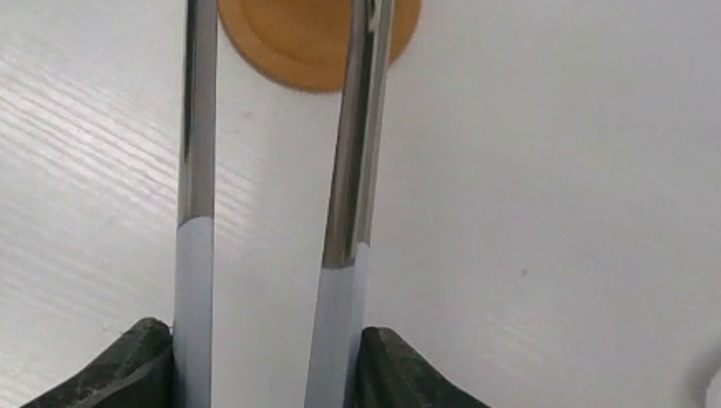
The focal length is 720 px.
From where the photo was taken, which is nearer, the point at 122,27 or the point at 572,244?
the point at 122,27

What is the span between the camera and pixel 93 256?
0.953ft

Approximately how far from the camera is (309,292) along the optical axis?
311 mm

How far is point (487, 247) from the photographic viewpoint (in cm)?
33.0

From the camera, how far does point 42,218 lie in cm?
28.7

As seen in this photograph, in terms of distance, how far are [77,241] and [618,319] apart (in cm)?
24.6

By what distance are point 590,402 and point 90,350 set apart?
0.23m

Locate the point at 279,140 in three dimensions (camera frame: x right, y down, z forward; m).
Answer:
(-0.036, -0.027, 0.311)

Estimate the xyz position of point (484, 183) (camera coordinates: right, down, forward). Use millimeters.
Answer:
(54, -9, 331)

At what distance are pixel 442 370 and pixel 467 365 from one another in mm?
12

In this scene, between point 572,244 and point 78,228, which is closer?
point 78,228

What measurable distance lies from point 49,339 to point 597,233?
0.815 ft

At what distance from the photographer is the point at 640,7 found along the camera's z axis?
0.35 meters

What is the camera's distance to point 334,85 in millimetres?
314

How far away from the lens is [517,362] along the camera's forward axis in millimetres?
331

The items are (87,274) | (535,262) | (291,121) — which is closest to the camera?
(87,274)

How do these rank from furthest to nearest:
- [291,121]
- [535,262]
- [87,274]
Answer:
[535,262] → [291,121] → [87,274]

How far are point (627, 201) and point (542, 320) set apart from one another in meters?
0.07

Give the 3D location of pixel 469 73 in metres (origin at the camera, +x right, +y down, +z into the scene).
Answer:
(0.047, -0.058, 0.332)

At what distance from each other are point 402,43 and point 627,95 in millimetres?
109

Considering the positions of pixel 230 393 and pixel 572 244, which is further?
pixel 572 244

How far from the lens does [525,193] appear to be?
336mm

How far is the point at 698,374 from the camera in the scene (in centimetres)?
35.1
